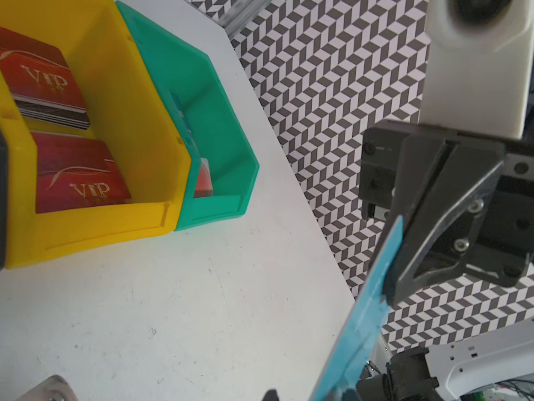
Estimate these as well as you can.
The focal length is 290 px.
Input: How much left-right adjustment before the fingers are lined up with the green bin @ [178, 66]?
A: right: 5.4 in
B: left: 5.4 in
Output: B
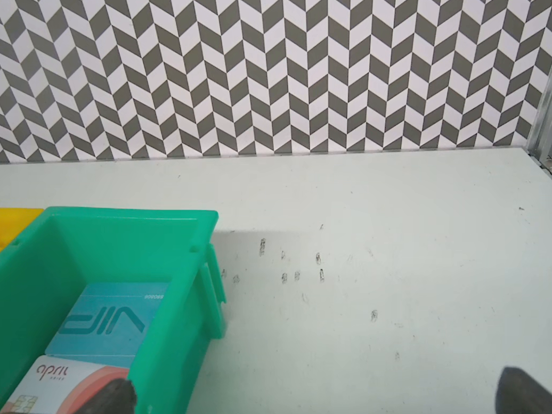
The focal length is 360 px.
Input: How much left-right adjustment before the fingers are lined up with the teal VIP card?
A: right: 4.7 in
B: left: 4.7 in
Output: B
